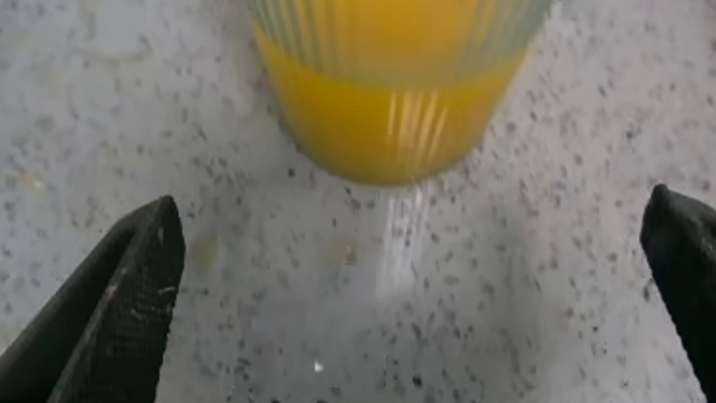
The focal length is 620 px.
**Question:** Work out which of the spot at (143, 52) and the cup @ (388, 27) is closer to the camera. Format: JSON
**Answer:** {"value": "cup @ (388, 27)"}

